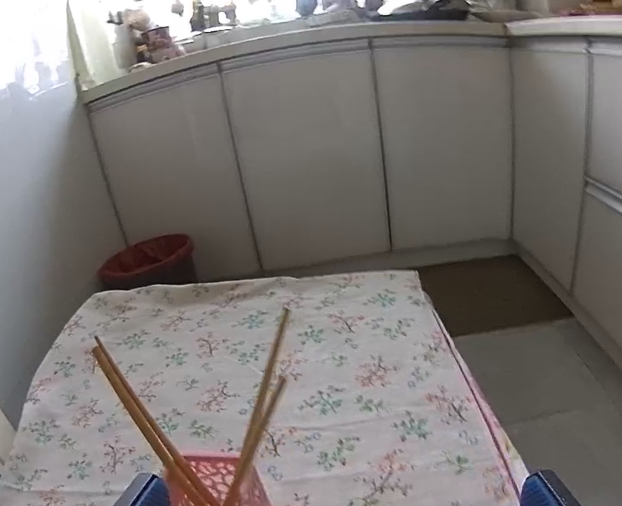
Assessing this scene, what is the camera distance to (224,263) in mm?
1296

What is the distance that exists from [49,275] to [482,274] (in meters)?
1.17

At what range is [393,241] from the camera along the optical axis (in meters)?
1.30

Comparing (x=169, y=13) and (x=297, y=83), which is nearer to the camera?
(x=297, y=83)

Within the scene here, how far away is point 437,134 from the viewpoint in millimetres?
1162

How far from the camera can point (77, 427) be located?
488mm

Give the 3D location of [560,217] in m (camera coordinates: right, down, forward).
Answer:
(0.615, -0.118, 0.971)

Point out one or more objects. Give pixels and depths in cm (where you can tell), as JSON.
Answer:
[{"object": "red-lined bin", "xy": [150, 260]}, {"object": "floral tablecloth", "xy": [380, 422], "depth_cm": 42.7}]

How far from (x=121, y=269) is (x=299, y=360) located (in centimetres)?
76.8

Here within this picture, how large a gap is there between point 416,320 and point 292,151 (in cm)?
72.7

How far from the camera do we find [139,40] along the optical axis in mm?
1452

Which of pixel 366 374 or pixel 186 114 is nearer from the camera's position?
pixel 366 374

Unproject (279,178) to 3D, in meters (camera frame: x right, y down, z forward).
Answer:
(-0.088, -0.209, 1.199)

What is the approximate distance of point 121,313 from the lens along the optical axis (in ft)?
2.30

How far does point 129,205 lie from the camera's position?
120.4cm

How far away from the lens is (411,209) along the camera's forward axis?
1257mm

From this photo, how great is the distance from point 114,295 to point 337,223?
0.70m

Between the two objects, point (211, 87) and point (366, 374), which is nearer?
point (366, 374)
